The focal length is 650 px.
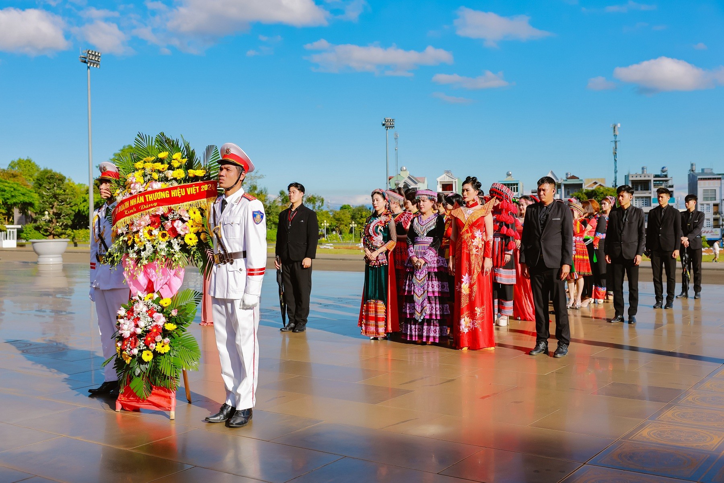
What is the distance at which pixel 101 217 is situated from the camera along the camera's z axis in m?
5.48

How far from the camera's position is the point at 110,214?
538 cm

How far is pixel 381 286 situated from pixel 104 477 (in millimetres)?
4774

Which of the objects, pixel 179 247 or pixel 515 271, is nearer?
pixel 179 247

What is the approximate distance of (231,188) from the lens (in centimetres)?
463

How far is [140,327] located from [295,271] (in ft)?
13.3

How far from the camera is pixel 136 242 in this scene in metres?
4.82

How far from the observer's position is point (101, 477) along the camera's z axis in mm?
3588

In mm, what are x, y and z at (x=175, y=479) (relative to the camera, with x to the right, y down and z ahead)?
(-1012, 1294, 3521)

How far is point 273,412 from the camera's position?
4.86 m

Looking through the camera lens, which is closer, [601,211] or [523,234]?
[523,234]

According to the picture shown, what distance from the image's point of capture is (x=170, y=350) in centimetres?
479

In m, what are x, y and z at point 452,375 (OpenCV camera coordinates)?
(0.85, 1.25, 6.06)

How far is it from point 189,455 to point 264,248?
4.77ft

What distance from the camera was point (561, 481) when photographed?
11.3 feet

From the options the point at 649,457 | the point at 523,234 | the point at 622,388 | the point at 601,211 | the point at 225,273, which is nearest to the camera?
the point at 649,457

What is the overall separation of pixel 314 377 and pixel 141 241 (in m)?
2.13

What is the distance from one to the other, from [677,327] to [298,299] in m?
5.10

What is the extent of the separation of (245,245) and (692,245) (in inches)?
397

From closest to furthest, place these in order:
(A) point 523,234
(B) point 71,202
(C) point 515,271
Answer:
(A) point 523,234 → (C) point 515,271 → (B) point 71,202

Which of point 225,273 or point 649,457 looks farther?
point 225,273

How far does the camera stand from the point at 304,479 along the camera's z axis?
350cm

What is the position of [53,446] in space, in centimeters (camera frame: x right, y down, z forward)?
(-195, 129, 410)
